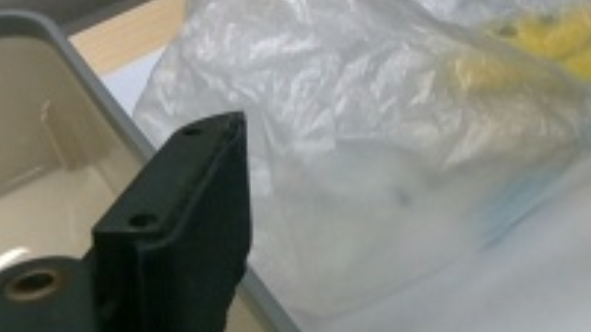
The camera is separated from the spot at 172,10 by 48.6 cm.
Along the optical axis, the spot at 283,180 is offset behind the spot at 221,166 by 13.5 cm.
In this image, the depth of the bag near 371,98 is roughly 23.0 cm.
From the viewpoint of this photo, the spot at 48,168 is 34.3 cm away.
